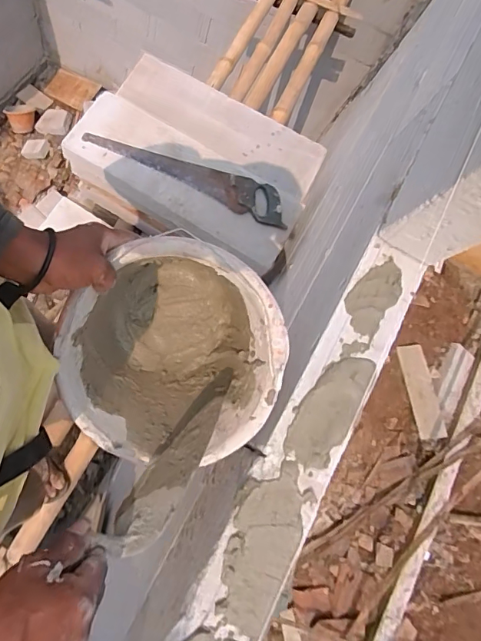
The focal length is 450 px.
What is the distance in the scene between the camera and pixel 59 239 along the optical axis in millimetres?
390

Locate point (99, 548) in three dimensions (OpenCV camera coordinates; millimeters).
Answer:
(-131, 189, 424)

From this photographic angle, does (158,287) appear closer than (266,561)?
No

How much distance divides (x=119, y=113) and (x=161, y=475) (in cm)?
94.1

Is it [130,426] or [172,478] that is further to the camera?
[130,426]

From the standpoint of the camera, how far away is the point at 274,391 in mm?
517

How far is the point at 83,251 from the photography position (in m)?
0.400

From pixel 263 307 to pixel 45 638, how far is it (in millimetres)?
315

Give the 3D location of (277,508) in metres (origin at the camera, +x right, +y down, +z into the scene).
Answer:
(0.026, 0.180, 0.533)

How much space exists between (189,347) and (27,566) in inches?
14.05

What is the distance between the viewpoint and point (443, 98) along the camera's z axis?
2.212 feet

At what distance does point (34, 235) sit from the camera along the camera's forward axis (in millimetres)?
373

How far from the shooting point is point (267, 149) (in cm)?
125.4

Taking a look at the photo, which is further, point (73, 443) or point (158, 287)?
point (73, 443)

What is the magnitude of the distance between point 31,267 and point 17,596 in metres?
0.243

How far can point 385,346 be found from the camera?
1.946 ft

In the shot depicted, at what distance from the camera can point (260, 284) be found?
476 mm

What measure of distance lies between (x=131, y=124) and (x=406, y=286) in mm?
812

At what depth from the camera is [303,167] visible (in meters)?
1.278

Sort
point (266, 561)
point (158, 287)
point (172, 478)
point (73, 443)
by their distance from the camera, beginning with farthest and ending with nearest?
1. point (73, 443)
2. point (158, 287)
3. point (266, 561)
4. point (172, 478)

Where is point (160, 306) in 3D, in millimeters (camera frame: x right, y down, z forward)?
(-123, -30, 642)

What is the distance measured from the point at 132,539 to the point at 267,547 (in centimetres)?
15.1

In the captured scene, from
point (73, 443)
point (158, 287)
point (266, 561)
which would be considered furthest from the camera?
point (73, 443)
